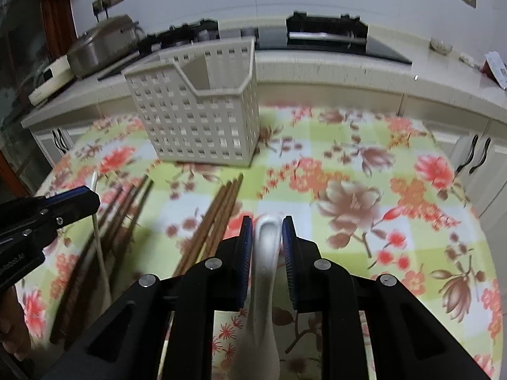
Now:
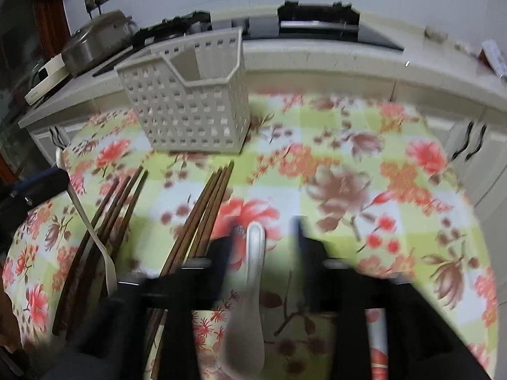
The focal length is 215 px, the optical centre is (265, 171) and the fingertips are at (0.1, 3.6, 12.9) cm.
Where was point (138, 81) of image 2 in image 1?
[146, 88]
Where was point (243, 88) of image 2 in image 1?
[254, 100]
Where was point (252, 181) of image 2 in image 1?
[262, 195]
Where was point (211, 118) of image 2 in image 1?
[221, 129]
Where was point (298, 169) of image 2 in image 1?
[309, 184]
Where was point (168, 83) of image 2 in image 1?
[178, 91]
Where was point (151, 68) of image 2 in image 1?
[160, 75]
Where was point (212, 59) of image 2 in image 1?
[223, 68]
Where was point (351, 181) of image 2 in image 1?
[362, 197]
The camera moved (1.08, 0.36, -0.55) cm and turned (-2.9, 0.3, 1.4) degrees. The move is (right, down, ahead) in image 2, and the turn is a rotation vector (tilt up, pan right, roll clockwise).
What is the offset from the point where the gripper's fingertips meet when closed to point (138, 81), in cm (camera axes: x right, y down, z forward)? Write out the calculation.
Same point in image 1: (146, 88)
Lens distortion: too large to triangulate
Estimated depth ~ 20.8 cm
Right of the camera ~ -15.3 cm
Down from the camera ~ -10.7 cm
Offset = (right, down, depth) - fingertips = (-15.3, -10.7, 20.8) - (0.1, 3.6, 12.9) = (-15.4, -14.3, 7.9) cm
Would closing now pinch that exact spot? no
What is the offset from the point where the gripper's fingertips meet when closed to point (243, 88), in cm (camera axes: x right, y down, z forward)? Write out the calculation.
Same point in image 1: (254, 100)
Lens distortion: small
Corrected for the turn = (254, 100) rotated by (2.9, -0.3, -1.4) degrees = (251, 88)
Shift in x = 251 - 243 = 8 px, too small to triangulate
Estimated depth ~ 26.4 cm
Right of the camera ~ -2.9 cm
Down from the camera ~ -10.7 cm
Offset = (right, down, depth) - fingertips = (-2.9, -10.7, 26.4) - (0.1, 3.6, 12.9) = (-3.0, -14.3, 13.5) cm
Would closing now pinch that exact spot? no
